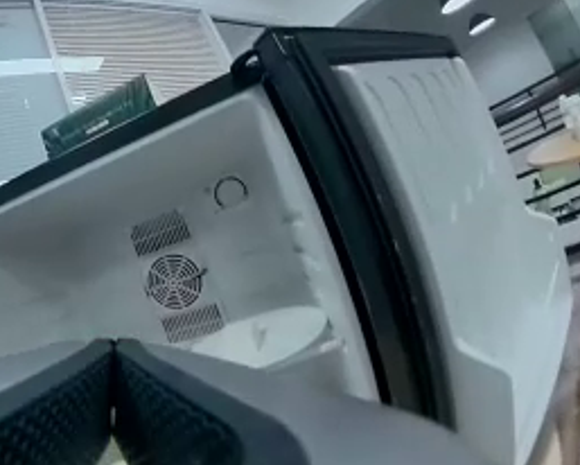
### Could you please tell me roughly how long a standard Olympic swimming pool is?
50 metres

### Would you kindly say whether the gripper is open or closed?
It looks closed.

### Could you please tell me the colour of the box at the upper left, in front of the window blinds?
The box is dark green.

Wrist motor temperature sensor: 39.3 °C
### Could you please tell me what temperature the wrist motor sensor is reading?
The wrist motor sensor is reading 39.3 °C.

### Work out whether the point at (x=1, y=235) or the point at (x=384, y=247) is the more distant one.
The point at (x=1, y=235).

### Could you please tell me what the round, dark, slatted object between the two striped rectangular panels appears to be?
It appears to be a fan or vent cover.

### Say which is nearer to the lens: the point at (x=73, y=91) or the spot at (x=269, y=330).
The spot at (x=269, y=330).

